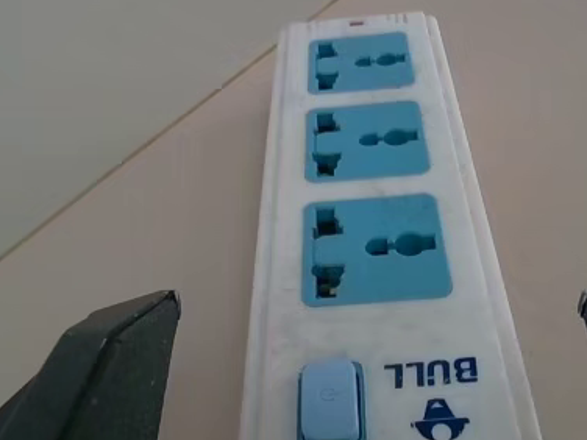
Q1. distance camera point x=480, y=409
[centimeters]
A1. 10.8 centimeters

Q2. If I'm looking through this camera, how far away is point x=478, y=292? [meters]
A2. 0.126 meters

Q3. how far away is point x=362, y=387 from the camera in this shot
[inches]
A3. 4.5 inches

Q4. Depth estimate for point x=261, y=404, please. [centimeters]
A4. 11.5 centimeters

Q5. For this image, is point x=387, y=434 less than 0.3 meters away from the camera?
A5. yes

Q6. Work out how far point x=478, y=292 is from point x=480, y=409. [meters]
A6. 0.027 meters

